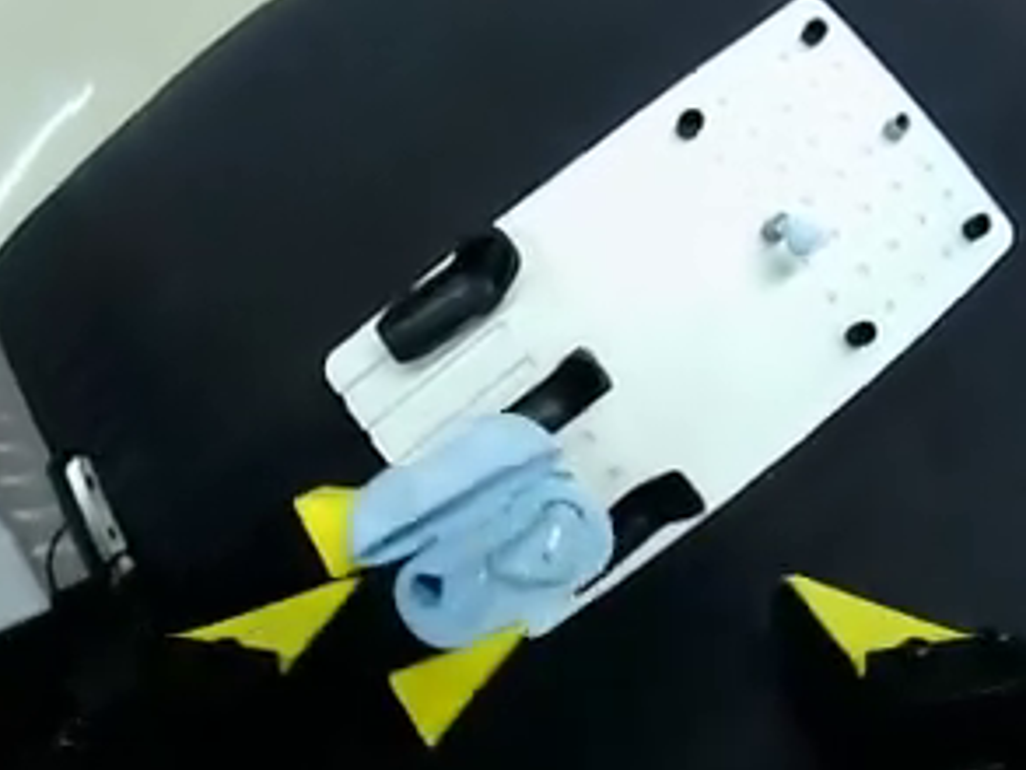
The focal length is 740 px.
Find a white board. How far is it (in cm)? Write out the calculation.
Position in the image: (653, 267)
Edge pixels: (566, 170), (787, 451)
Apparent size = √((787 − 566)² + (451 − 170)²) = 357 px
Physical size ≈ 15.7 cm
Distance from the camera = focal length × physical size / apparent size = 740 × 15.7 / 357 = 32.5 cm
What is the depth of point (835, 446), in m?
0.31
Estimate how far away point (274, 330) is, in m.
0.33
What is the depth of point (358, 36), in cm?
34.2
